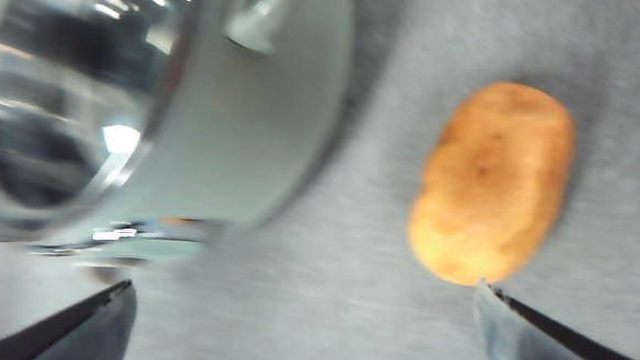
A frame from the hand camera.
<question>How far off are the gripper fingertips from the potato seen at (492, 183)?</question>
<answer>10.9cm</answer>
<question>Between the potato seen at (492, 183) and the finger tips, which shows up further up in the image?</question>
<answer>the potato seen at (492, 183)</answer>
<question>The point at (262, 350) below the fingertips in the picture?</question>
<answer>yes</answer>
